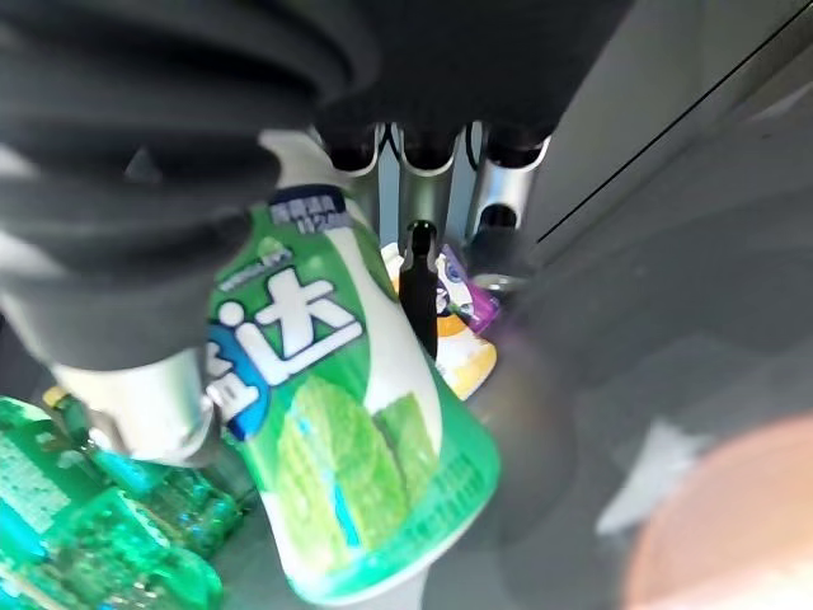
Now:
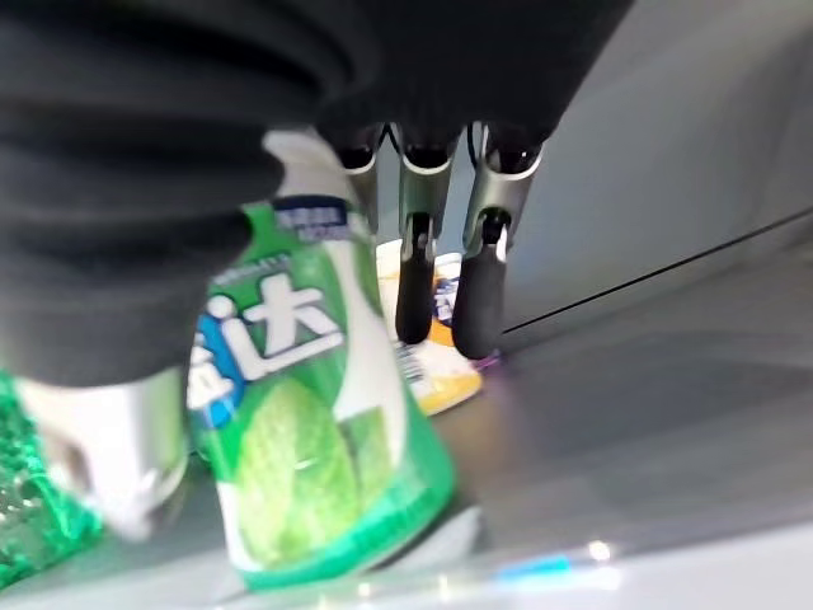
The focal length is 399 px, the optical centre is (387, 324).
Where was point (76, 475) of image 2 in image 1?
on the gripper
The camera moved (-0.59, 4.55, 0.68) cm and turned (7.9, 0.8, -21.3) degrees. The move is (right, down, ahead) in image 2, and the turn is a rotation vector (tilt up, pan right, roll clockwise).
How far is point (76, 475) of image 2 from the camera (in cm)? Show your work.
In image 1: it moves with the camera, so can't triangulate
Depth ≈ 7.8 cm
